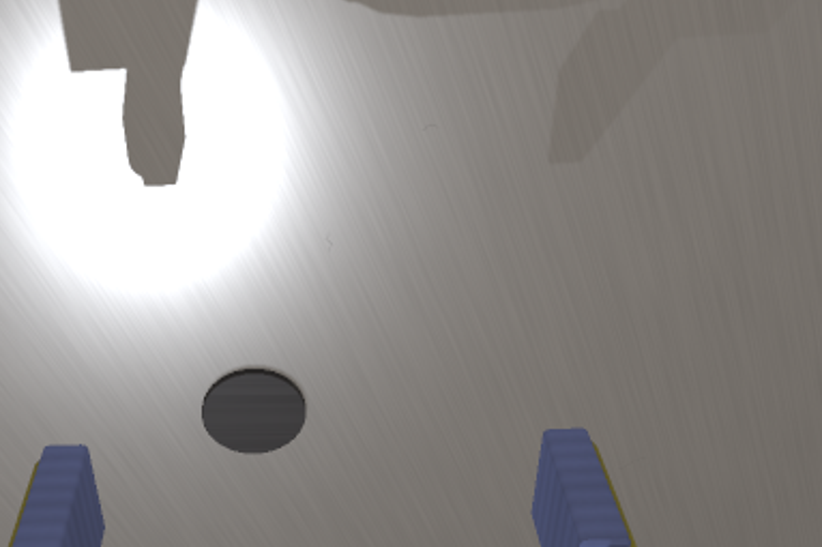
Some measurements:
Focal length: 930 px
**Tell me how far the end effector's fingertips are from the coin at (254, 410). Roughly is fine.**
About 7 centimeters

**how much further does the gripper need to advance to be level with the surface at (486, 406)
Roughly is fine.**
About 6 centimeters

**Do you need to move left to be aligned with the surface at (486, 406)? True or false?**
False

